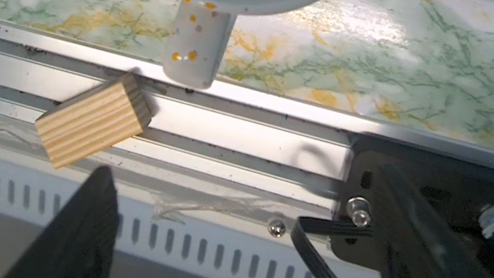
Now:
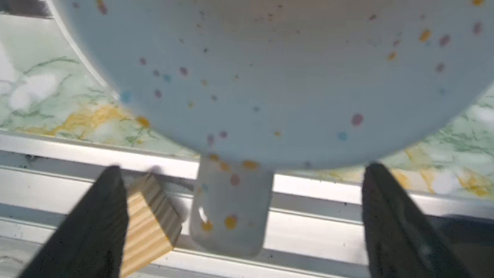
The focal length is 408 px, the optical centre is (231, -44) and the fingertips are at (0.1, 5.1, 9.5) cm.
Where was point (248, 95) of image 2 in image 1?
out of view
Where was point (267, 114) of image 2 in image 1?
out of view
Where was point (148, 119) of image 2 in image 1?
out of view
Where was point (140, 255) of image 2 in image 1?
[115, 134]
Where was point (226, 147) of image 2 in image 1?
out of view
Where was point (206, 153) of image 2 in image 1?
out of view
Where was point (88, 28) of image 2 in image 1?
out of view
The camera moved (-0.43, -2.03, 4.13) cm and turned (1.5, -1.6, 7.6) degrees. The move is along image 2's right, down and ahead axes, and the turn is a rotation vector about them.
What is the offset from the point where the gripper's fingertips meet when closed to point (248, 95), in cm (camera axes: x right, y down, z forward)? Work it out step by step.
Same point in image 1: out of view, so can't triangulate
Estimated depth ≈ 8.9 cm
Right of the camera ≈ 0.4 cm
Down from the camera ≈ 2.8 cm
Offset = (right, down, depth) − fingertips = (0.4, 2.8, 8.9) − (0.1, 5.1, 9.5) = (0.3, -2.3, -0.6) cm
If I closed now, would that point be between the fingertips? no
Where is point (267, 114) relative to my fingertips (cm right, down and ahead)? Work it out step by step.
Same point in image 1: out of view, so can't triangulate
Estimated depth ≈ 8.5 cm
Right of the camera ≈ 0.7 cm
Down from the camera ≈ 3.1 cm
Offset = (right, down, depth) − fingertips = (0.7, 3.1, 8.5) − (0.1, 5.1, 9.5) = (0.6, -2.0, -1.0) cm
If I closed now, would that point be between the fingertips? no
